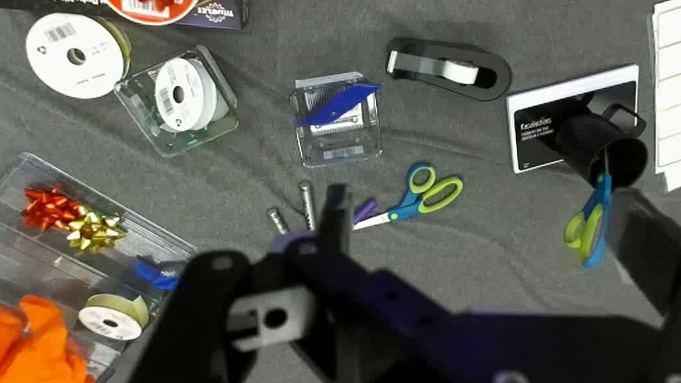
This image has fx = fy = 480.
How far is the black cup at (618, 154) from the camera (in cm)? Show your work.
True size: about 11.8 cm
Edges: (579, 114), (640, 176)
Size in pixels = sqrt((640 - 579)^2 + (176 - 114)^2) = 87 px
Distance from the camera = focal length * true size / size in pixels = 480 * 11.8 / 87 = 65.1 cm
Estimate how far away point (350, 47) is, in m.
0.63
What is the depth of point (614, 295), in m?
0.91
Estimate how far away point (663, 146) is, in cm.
78.8
